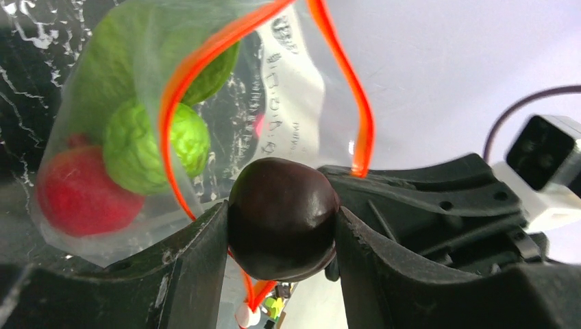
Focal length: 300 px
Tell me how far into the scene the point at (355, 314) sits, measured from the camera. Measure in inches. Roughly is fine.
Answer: roughly 4 in
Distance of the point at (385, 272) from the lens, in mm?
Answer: roughly 68 mm
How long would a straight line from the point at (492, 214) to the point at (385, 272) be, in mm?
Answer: roughly 147 mm
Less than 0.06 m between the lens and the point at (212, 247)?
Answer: no
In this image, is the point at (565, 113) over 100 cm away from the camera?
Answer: no
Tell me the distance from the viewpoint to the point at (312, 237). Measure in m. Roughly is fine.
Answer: roughly 0.13 m
